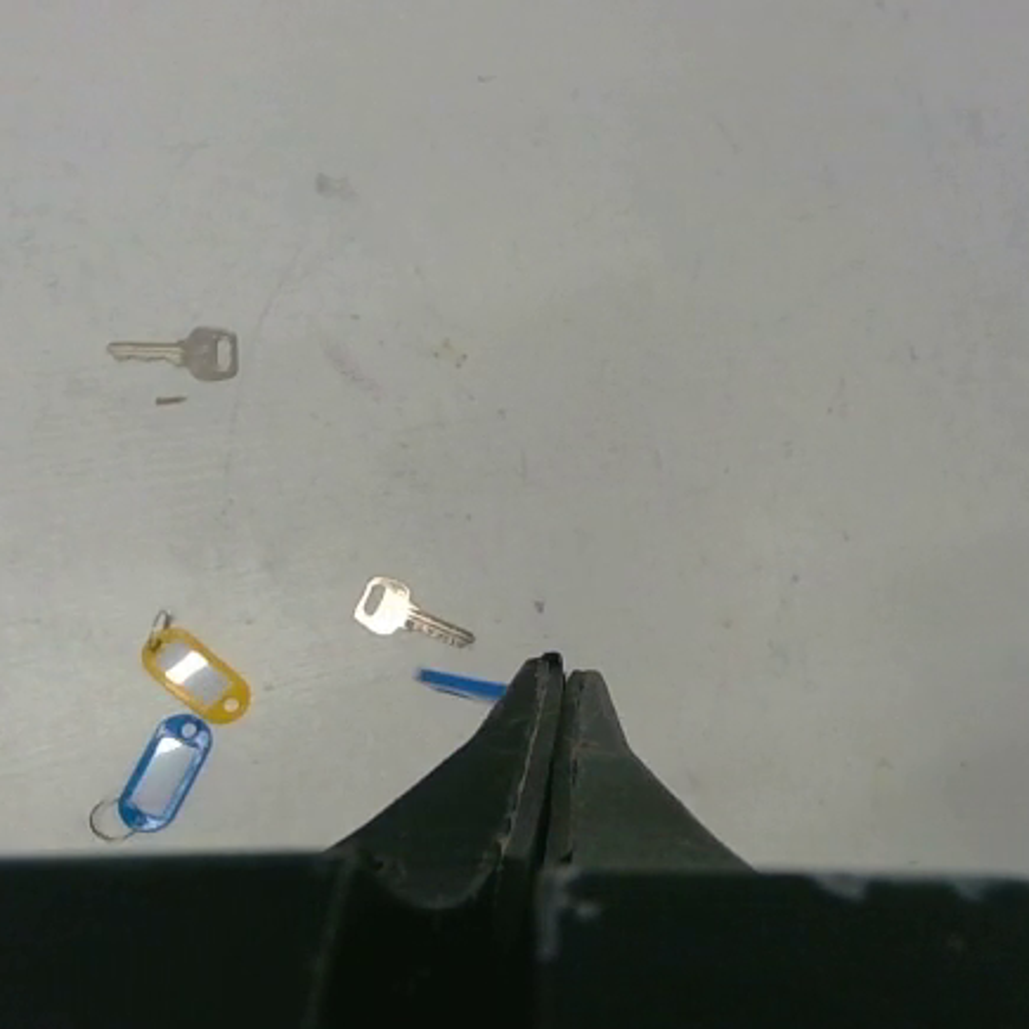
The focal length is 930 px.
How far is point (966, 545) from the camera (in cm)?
49.7
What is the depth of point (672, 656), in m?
0.442
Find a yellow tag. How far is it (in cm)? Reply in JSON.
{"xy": [178, 661], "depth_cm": 38.4}
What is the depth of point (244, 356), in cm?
41.4
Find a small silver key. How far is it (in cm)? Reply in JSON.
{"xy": [209, 353], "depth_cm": 41.0}
